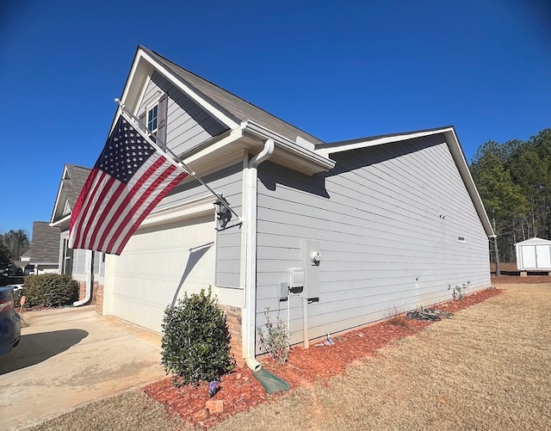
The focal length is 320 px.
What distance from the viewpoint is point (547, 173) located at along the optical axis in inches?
1331

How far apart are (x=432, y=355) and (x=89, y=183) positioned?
6396mm

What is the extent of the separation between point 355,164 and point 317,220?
6.81 feet

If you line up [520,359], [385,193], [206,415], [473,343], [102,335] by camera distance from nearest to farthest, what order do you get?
[206,415] < [520,359] < [473,343] < [102,335] < [385,193]

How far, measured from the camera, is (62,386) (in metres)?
4.39

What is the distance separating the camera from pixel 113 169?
496 centimetres

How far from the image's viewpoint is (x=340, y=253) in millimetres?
6707

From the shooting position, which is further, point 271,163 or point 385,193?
point 385,193

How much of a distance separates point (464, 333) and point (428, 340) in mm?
1198

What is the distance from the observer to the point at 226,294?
507 centimetres

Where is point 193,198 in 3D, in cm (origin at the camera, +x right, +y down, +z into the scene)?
(-163, -34, 633)

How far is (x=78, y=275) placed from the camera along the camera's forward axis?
1281cm

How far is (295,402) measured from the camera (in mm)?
3686

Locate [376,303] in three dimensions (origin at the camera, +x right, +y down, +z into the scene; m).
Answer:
(2.47, 2.15, 7.82)

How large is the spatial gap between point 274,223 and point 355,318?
10.8 ft

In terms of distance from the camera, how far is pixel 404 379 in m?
4.34

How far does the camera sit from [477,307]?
1067 cm

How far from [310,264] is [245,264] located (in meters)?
1.48

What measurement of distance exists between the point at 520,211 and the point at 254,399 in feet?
106

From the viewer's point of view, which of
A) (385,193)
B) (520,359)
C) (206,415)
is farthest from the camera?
(385,193)

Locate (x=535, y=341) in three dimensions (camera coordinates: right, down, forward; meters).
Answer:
(5.10, 2.47, 6.28)

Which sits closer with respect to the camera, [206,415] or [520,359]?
[206,415]
